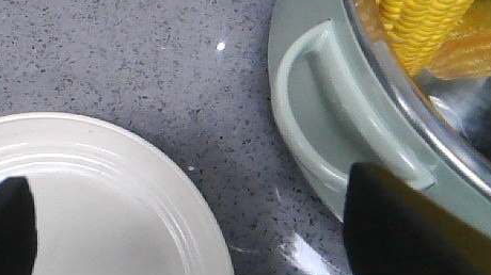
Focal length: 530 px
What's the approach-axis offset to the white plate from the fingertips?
11.7cm
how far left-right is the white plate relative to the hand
2.5cm to the left
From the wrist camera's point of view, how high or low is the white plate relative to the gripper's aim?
12.5cm down
